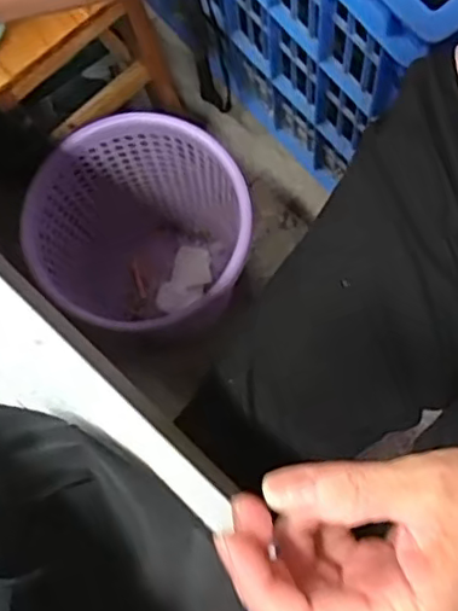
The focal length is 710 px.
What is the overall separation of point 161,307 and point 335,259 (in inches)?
25.00

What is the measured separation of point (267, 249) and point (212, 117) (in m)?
0.23

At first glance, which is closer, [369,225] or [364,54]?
[369,225]

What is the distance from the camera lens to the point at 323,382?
1.568 feet

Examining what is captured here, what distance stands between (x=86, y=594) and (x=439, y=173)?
32.8 centimetres

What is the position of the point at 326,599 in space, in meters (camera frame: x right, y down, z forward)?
(0.035, 0.106, 0.248)

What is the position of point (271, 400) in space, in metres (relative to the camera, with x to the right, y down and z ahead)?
(0.030, 0.066, 0.487)

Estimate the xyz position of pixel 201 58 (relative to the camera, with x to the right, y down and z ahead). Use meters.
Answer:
(-0.037, -0.349, 1.022)

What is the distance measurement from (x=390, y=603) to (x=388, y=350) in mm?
239

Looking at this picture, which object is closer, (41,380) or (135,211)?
(41,380)

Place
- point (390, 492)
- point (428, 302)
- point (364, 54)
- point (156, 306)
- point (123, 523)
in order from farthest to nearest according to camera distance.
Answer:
point (156, 306) > point (364, 54) > point (428, 302) > point (123, 523) > point (390, 492)

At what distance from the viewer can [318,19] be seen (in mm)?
723

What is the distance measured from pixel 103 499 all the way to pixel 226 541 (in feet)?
0.34

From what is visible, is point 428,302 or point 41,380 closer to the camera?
point 41,380

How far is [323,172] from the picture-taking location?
3.396 feet

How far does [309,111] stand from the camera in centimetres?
91.5

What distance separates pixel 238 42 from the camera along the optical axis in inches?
37.69

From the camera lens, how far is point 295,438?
0.49 meters

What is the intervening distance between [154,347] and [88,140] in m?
0.28

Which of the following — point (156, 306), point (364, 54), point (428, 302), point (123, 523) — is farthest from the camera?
point (156, 306)

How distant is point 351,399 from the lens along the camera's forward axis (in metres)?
0.48

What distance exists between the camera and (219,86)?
106.3 cm

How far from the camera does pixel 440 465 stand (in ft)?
0.85
